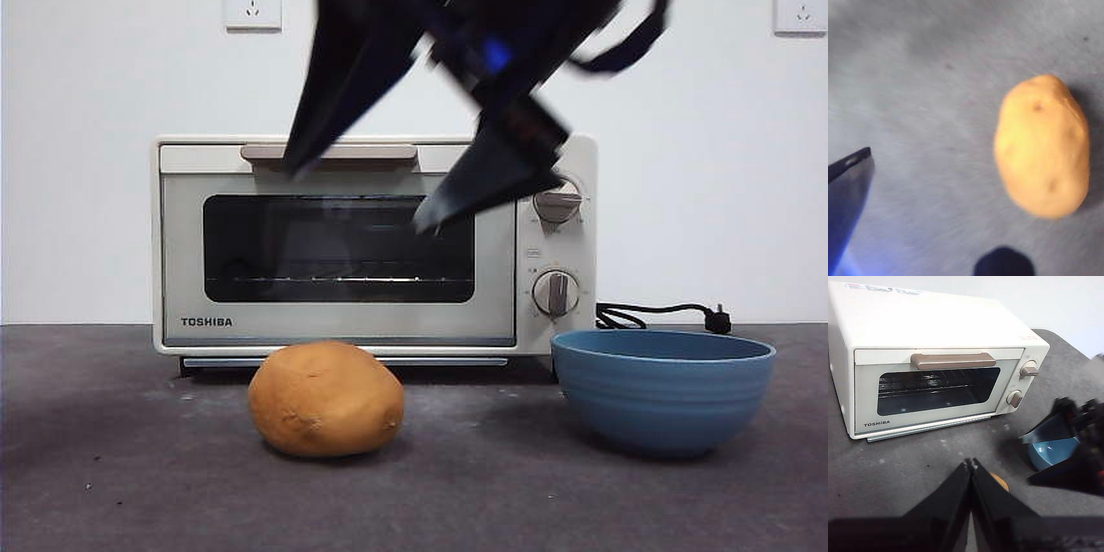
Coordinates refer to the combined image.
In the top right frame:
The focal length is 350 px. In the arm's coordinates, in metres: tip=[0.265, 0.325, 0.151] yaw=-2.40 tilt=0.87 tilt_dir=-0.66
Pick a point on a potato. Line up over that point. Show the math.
Potato: at (1043, 145)
Spot straight below the gripper: (1026, 202)
Gap right in the picture: about 0.014 m
Gap up in the picture: about 0.030 m
Picture right, in the arm's axes = (cos(yaw), sin(yaw)) = (cos(-2.40), sin(-2.40)) = (-0.737, -0.675)
Picture up, in the arm's axes = (-sin(yaw), cos(yaw)) = (0.675, -0.737)
Move = gap right * picture right + gap up * picture up = 0.014 * (-0.737, -0.675) + 0.030 * (0.675, -0.737) = (0.010, -0.032) m
New position = tip + move = (0.265, 0.325) + (0.010, -0.032) = (0.275, 0.293) m
Distance to move = sqrt(0.010^2 + (-0.032)^2) = 0.034 m
Lined up already (within 0.02 m)? 0.034 >= 0.02, so no
